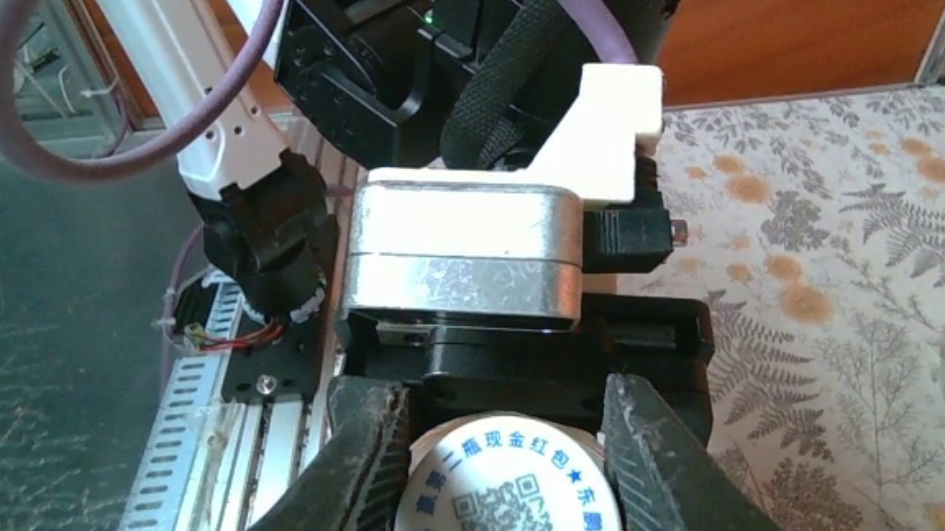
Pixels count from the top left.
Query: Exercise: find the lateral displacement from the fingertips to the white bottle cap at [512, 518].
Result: Roughly 0.001 m to the right.
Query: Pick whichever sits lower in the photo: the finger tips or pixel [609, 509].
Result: In the photo, pixel [609, 509] appears lower than the finger tips.
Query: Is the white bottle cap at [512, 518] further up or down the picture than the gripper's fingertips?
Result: In the picture, the white bottle cap at [512, 518] appears further down.
